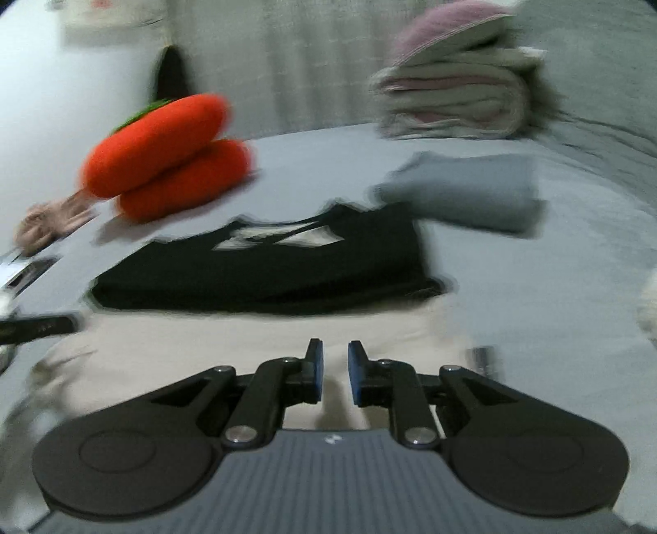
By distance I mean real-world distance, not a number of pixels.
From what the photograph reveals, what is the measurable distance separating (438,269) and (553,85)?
80.0cm

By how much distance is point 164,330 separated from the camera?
0.228 meters

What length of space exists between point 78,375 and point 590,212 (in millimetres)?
597

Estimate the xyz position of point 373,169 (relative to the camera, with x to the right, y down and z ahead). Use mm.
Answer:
(78, -199, 565)

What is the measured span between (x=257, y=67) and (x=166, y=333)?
2286 millimetres

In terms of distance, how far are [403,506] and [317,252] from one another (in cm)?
22.9

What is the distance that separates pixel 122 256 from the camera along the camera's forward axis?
0.402 meters

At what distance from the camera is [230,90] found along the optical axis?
6.378 feet

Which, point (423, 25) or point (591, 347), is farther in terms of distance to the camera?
point (423, 25)

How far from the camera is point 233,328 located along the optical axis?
8.59 inches

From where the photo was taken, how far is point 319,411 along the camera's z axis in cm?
14.7

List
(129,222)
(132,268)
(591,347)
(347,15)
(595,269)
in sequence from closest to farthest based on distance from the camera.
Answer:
(591,347) → (595,269) → (132,268) → (129,222) → (347,15)

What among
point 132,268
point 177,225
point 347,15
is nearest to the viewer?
point 132,268

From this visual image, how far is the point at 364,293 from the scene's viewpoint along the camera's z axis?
0.217 metres

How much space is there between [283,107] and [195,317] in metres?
2.162

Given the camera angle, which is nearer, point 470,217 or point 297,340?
point 297,340

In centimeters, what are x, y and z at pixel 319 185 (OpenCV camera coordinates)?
(-2.3, -15.0, 51.8)

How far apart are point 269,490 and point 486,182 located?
34.5 centimetres

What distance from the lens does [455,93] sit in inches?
28.63

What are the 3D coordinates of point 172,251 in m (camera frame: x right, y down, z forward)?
(-0.190, -0.025, 0.329)

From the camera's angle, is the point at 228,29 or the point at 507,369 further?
the point at 228,29

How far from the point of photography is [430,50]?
25.04 inches

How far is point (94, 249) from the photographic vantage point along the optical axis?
0.460 meters
